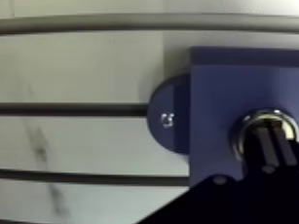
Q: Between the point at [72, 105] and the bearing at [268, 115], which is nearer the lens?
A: The bearing at [268, 115].
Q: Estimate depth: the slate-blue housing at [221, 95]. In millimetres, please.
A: 170 millimeters.
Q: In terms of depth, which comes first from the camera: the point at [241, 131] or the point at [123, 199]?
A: The point at [241, 131].
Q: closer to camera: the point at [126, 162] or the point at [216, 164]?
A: The point at [216, 164].
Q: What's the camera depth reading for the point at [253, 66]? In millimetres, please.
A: 162 millimeters.
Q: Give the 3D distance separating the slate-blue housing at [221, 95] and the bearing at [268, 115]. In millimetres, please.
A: 24 millimeters.
